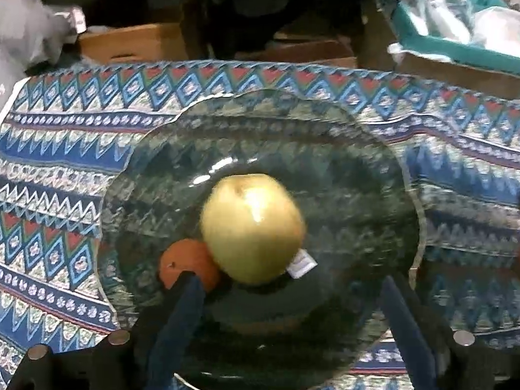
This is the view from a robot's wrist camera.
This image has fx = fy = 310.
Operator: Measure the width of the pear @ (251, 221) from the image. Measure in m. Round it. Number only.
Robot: 0.07
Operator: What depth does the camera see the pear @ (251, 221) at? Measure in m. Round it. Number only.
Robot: 0.19
